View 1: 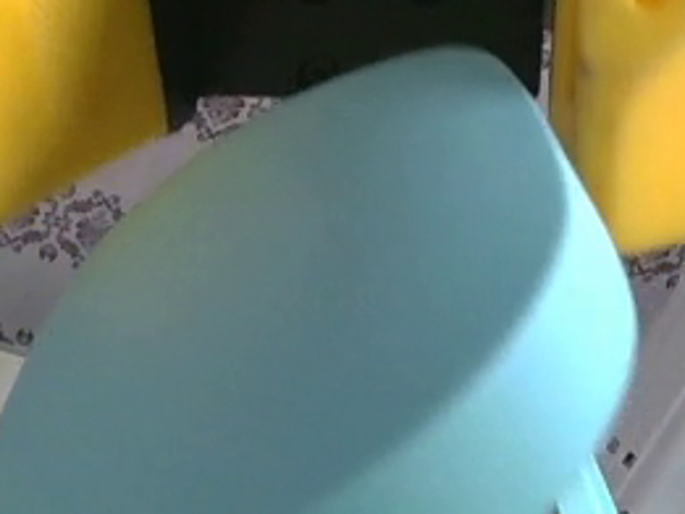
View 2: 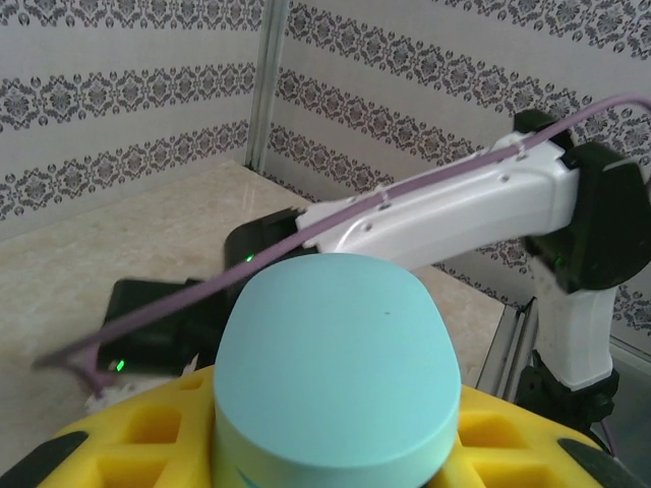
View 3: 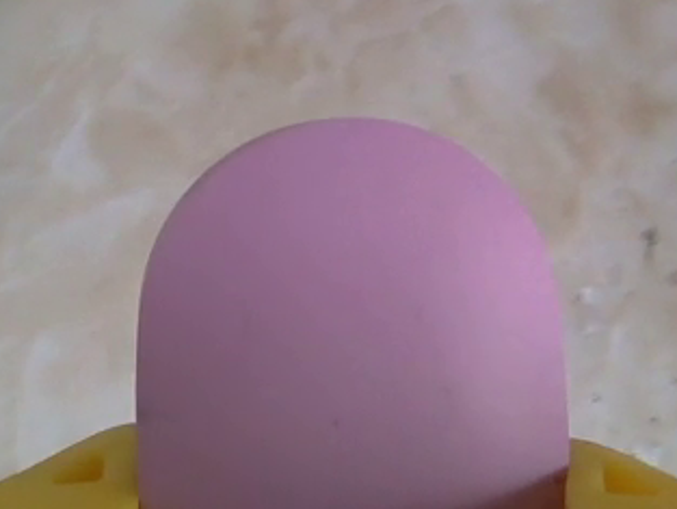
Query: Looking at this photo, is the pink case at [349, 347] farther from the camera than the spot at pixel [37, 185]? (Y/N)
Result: N.
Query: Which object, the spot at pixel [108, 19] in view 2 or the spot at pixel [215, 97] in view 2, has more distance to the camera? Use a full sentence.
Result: From the camera's viewpoint, the farther of the spot at pixel [108, 19] in view 2 and the spot at pixel [215, 97] in view 2 is the spot at pixel [215, 97] in view 2.
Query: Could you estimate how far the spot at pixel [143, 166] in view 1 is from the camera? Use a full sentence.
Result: Relative to the camera, the spot at pixel [143, 166] in view 1 sits at a depth of 76.2 cm.
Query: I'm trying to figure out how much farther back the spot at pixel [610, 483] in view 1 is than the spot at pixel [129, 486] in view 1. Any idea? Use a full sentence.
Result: Subtracting the depth of the spot at pixel [129, 486] in view 1 from that of the spot at pixel [610, 483] in view 1 gives 42.9 cm.
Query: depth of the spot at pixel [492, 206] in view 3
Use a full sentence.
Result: The picture puts the spot at pixel [492, 206] in view 3 at a depth of 8.0 cm.
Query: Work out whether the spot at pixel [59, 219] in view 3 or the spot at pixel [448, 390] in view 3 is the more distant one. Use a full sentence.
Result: For the spot at pixel [59, 219] in view 3 versus the spot at pixel [448, 390] in view 3, the deeper object is the spot at pixel [59, 219] in view 3.
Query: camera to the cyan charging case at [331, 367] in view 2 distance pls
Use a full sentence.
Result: In camera coordinates, the cyan charging case at [331, 367] in view 2 has a depth of 6.1 cm.
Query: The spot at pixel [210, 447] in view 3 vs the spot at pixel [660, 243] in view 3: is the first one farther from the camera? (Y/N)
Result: N.
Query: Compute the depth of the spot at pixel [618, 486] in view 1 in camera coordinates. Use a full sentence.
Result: The camera's distance to the spot at pixel [618, 486] in view 1 comes out to 48.9 cm.
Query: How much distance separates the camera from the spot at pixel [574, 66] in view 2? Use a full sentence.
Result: In camera coordinates, the spot at pixel [574, 66] in view 2 has a depth of 62.8 cm.
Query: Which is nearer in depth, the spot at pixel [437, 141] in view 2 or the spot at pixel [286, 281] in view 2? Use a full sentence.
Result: Measured from the camera, the closer of the spot at pixel [437, 141] in view 2 and the spot at pixel [286, 281] in view 2 is the spot at pixel [286, 281] in view 2.
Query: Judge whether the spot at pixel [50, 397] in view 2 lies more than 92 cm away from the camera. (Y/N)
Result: N.
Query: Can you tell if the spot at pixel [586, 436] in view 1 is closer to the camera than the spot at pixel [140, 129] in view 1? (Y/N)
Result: Y.
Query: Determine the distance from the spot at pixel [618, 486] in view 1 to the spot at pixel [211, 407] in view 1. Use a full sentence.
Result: A straight line from the spot at pixel [618, 486] in view 1 to the spot at pixel [211, 407] in view 1 would be 45.7 cm long.
